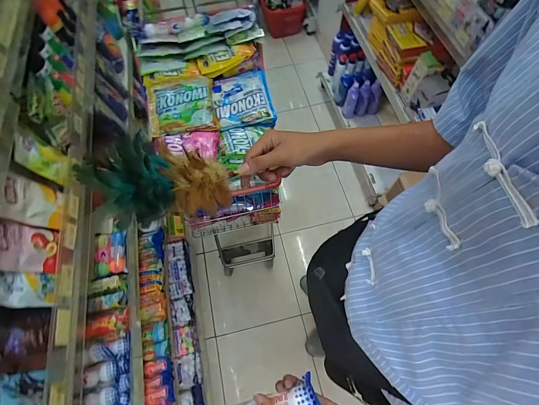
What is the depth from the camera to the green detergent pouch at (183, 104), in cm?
78.5
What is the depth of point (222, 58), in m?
0.822
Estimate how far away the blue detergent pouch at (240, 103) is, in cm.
80.3
